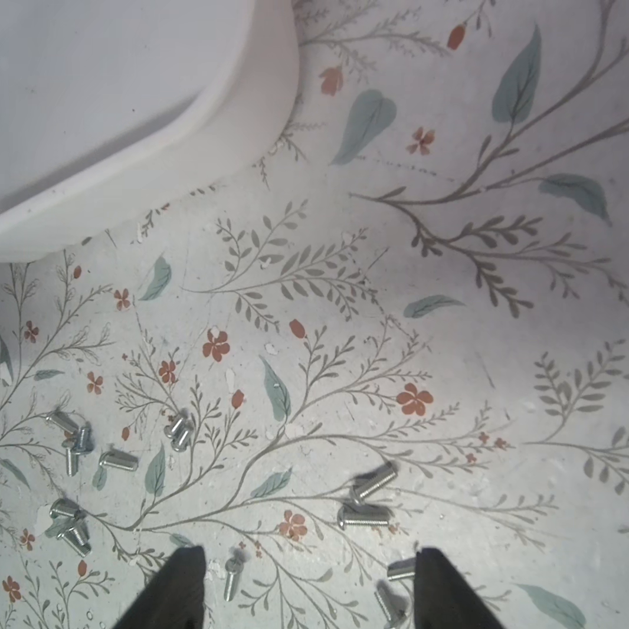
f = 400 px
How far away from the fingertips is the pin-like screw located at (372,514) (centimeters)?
9.7
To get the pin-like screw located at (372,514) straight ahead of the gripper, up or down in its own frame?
down
